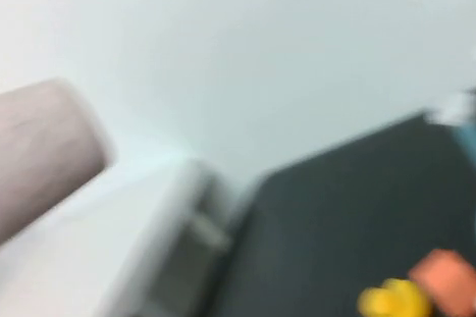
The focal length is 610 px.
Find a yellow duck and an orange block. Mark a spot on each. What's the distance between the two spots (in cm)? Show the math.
Yellow duck: pixel (395, 308), depth ≈ 46.2 cm
Orange block: pixel (450, 280), depth ≈ 42.8 cm
Offset in the image plane ≈ 4.2 cm
Depth offset = 46.2 - 42.8 = 3.4 cm
Total distance = sqrt(offset in the image plane^2 + depth offset^2) = sqrt(4.2^2 + 3.4^2) = 5.4 cm
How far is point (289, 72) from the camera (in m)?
0.709
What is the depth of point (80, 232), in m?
1.146
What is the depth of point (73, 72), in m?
0.847
